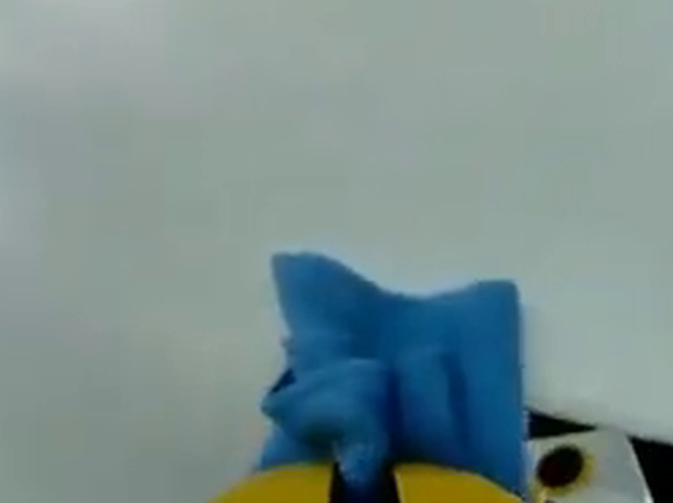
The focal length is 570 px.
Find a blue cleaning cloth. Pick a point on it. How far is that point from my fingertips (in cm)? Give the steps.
Where the fingertips would meet: at (380, 439), depth ≈ 12.8 cm
Blue cleaning cloth: at (398, 377), depth ≈ 11.0 cm
Ahead = object depth - fingertip depth = 11.0 - 12.8 = -1.8 cm
Right of the fingertips ≈ 0.2 cm
Down from the fingertips ≈ -2.1 cm
Total distance = √(ahead² + right² + down²) = √((-1.8)² + 0.2² + (-2.1)²) = 2.8 cm
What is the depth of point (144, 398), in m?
0.168
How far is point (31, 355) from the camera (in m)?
0.195
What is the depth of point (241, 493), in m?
0.088
